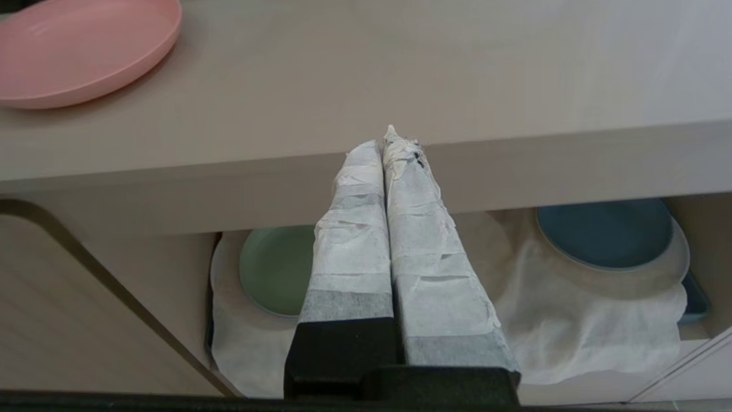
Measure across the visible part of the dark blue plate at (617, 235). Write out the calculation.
Physical span ≈ 17.7 cm
Opposite edges: (550, 240), (673, 231)
Span in pixels = √((673 − 550)² + (240 − 231)²) = 123 px
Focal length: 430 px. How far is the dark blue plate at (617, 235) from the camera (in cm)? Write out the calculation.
Depth = focal length × physical span ÷ span in pixels = 430 × 17.7 ÷ 123 = 61.9 cm
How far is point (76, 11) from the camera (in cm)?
44.1
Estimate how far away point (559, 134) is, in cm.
27.7
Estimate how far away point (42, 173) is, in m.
0.297
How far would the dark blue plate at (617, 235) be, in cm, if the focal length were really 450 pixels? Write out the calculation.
Depth = focal length × physical span ÷ span in pixels = 450 × 17.7 ÷ 123 = 64.8 cm
